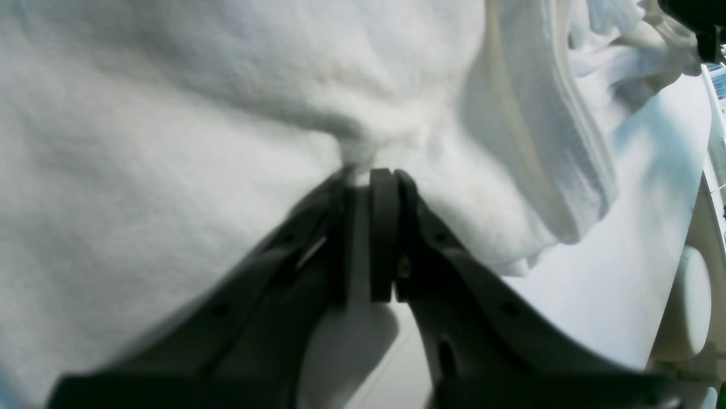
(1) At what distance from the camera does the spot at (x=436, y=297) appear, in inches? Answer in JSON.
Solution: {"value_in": 3.1}
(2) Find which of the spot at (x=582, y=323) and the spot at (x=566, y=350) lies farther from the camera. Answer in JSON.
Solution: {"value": "spot at (x=582, y=323)"}
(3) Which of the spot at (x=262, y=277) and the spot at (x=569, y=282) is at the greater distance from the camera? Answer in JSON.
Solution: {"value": "spot at (x=569, y=282)"}
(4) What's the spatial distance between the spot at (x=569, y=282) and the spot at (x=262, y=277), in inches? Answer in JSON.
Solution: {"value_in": 7.9}
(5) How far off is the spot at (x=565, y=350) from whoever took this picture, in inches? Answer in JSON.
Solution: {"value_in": 2.1}
